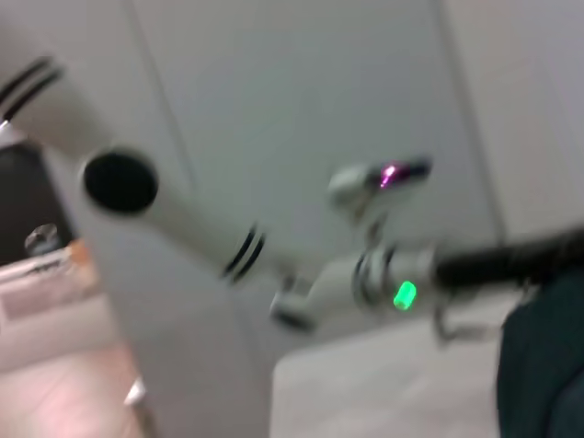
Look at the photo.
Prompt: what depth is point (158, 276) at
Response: Around 159.4 cm.

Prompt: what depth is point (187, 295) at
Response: Around 160.2 cm.

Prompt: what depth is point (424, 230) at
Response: Around 150.3 cm.

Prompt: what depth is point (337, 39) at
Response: Around 137.3 cm.

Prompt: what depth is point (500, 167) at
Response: Around 138.6 cm.

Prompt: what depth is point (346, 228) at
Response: Around 152.0 cm.

